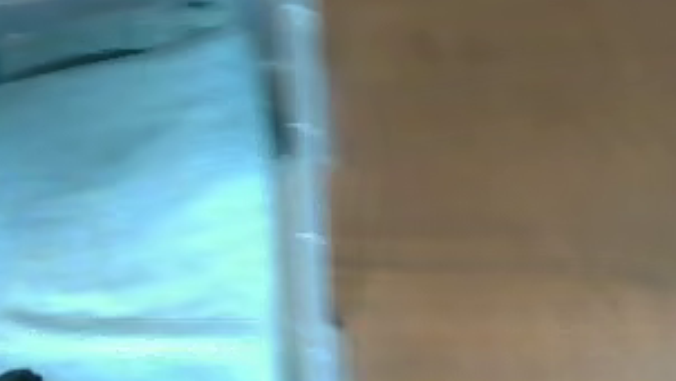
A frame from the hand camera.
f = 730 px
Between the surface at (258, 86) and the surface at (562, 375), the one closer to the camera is the surface at (258, 86).
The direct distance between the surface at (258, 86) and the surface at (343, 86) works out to 120 mm.
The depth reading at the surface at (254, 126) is 365 mm.
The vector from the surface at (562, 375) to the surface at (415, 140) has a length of 169 mm.
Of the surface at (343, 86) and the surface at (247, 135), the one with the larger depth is the surface at (343, 86).
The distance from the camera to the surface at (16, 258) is 360 mm.
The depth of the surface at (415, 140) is 464 mm.
